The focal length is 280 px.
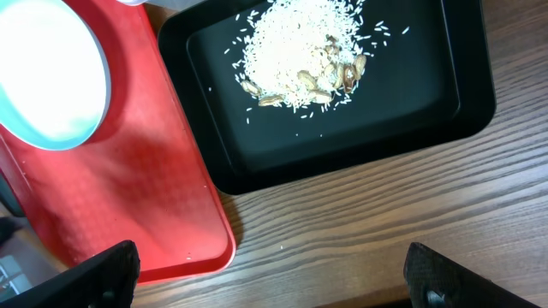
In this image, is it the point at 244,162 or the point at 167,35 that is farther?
the point at 244,162

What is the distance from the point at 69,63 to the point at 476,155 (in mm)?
464

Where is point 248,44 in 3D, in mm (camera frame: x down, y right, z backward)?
(-112, -23, -285)

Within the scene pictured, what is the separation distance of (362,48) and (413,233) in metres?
0.21

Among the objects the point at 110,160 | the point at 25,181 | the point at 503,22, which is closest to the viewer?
the point at 503,22

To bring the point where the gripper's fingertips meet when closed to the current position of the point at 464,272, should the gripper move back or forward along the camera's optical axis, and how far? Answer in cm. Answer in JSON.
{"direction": "back", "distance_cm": 2.5}

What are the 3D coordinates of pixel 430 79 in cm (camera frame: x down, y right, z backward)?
(-7.1, 15.3, -26.5)

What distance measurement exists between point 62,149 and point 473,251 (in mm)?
503

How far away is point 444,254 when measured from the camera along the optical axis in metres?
0.32

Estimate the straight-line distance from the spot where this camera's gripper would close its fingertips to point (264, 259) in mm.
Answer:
286

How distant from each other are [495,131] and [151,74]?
36.6cm

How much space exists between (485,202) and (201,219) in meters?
0.33

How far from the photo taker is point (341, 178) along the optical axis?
312mm

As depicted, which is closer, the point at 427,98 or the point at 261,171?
the point at 427,98

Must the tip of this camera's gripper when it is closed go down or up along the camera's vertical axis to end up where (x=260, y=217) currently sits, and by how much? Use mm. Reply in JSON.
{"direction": "down", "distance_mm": 45}

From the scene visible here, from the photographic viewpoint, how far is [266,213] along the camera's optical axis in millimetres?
341

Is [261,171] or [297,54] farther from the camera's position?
[261,171]

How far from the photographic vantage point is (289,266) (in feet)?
1.17

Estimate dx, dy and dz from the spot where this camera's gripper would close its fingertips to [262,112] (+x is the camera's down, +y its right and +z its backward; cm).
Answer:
(-7.9, -1.0, -20.9)

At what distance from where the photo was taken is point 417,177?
0.30 m

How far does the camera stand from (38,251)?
40.2 cm

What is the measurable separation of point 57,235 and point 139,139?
0.22 metres

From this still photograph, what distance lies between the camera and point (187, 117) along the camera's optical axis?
292mm

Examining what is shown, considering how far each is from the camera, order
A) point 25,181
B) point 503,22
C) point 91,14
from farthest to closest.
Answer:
point 25,181 > point 91,14 > point 503,22

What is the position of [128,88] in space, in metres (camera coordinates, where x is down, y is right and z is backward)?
(-0.076, -0.168, -0.325)

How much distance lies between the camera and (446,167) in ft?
0.94

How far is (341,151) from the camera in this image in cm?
29.9
